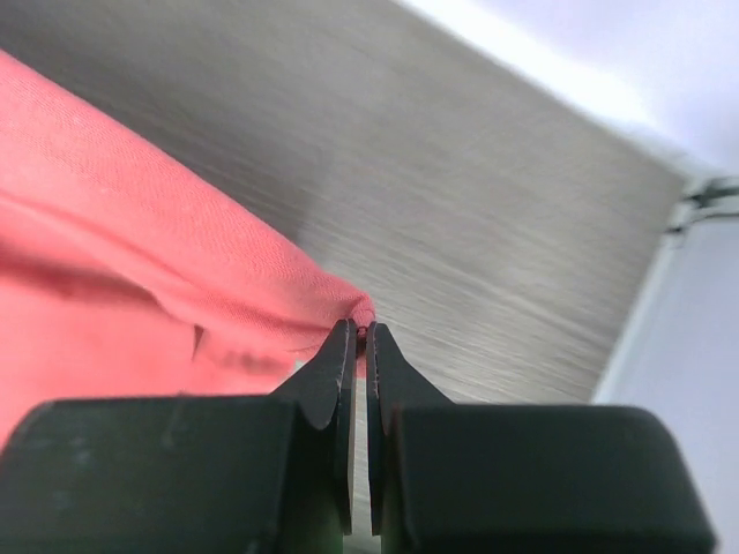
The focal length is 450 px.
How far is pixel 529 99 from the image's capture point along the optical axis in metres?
0.324

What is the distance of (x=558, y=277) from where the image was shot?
1.131 feet

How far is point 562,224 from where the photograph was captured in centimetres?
34.0

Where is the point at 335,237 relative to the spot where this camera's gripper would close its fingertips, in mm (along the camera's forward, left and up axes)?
(156, 21, 44)

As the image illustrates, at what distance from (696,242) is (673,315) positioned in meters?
0.066

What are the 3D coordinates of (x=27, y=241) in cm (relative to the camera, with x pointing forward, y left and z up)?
(22.0, 16.9, 1.7)

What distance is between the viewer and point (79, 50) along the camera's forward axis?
0.262 m

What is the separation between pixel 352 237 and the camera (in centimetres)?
30.8

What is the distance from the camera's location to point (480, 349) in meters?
0.337

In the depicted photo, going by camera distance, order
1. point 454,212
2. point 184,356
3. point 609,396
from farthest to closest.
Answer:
point 609,396
point 454,212
point 184,356

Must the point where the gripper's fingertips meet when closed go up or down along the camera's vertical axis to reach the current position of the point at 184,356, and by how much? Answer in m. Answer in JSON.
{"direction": "down", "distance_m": 0.026}

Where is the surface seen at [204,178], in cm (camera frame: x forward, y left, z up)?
(28.5, 10.5, 6.2)

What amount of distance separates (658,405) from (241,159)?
1.224ft

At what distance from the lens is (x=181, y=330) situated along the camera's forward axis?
9.65 inches

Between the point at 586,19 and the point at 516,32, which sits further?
the point at 516,32

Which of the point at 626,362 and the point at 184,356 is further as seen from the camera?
the point at 626,362

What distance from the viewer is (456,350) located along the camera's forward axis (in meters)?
0.333

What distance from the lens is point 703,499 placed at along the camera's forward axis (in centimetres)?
31.0

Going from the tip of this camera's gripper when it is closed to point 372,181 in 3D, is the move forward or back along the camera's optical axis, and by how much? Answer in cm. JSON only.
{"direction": "forward", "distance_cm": 15.7}

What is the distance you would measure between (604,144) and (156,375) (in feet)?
1.140

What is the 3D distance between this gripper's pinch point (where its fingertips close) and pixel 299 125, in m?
0.190

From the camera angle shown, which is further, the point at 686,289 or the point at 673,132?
the point at 686,289

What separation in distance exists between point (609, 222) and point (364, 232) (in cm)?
19.4

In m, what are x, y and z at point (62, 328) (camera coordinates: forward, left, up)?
(0.238, 0.164, -0.028)

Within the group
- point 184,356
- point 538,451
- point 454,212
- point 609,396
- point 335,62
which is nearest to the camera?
point 538,451

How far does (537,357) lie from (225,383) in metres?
0.231

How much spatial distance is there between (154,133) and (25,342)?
138 millimetres
